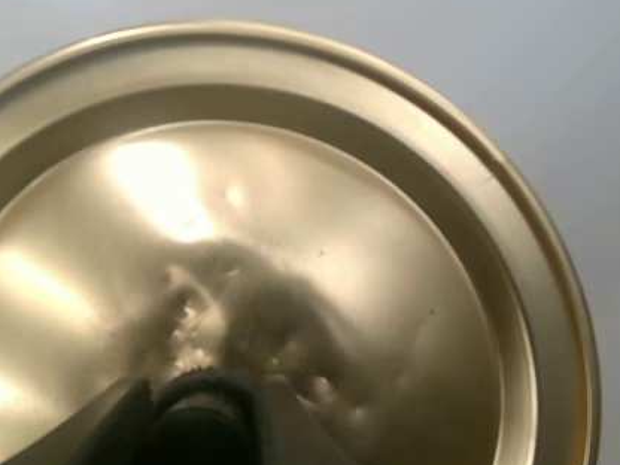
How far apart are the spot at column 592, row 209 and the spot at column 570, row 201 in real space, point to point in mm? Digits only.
20
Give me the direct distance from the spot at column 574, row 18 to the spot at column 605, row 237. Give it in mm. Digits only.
161
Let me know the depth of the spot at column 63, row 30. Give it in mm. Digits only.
389
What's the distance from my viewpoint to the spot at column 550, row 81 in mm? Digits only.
424
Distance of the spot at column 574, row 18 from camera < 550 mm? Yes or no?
yes
